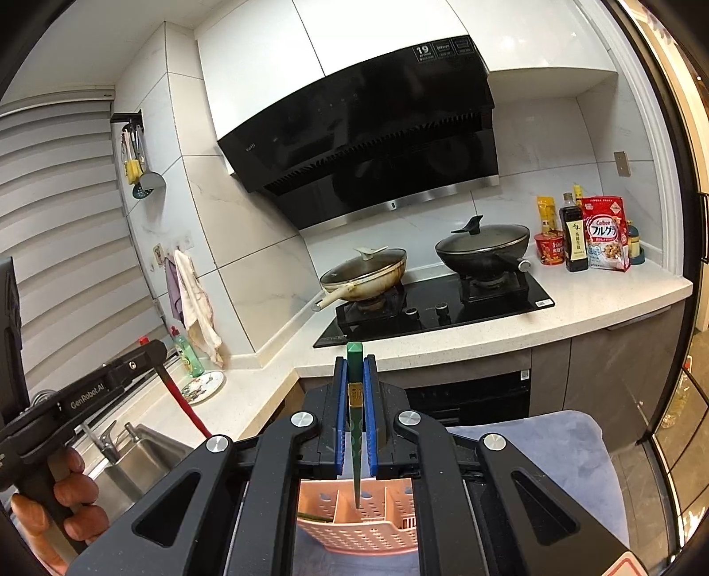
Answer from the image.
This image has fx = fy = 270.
- Where along the depth axis is the point at (307, 315), counting from the camera?
- Approximately 46 inches
- The point at (579, 269): less than 12 inches from camera? (Y/N)
- N
- I need to know if the point at (393, 422) is closer than 1 inch to the camera. (Y/N)
- N
